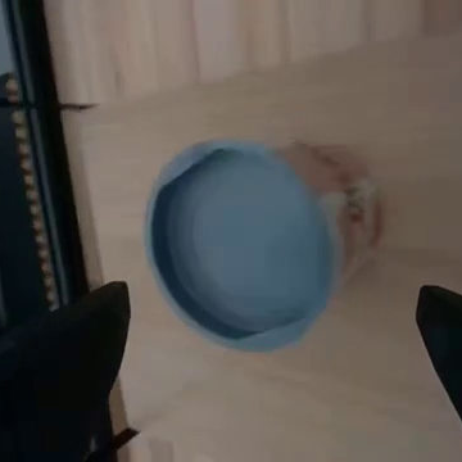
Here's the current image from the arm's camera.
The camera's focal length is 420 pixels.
**Question:** Fingertips to the can at pixel x=244, y=244, what's the distance in m? No need to be exact. Return JSON.
**Answer:** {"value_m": 0.02}

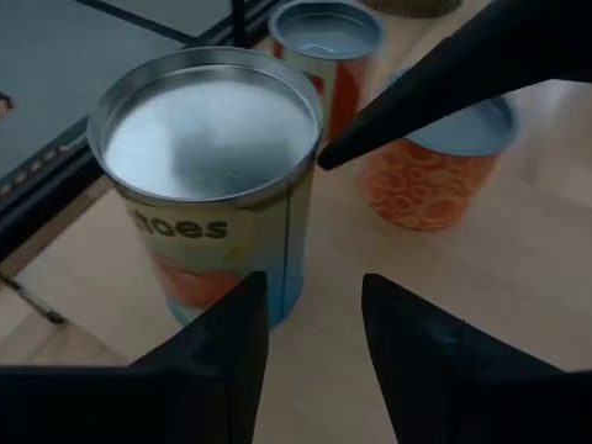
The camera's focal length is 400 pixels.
**Question:** Fingertips to the silver-topped can at pixel x=207, y=190, what's the distance in m? No need to be exact. Return JSON.
**Answer:** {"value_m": 0.04}

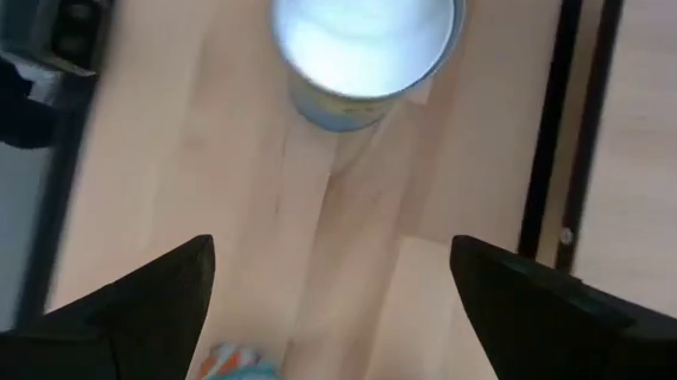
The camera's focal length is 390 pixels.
**Question:** Fingertips to the can, what's the distance in m? No need to be exact. Return JSON.
**Answer:** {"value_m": 0.07}

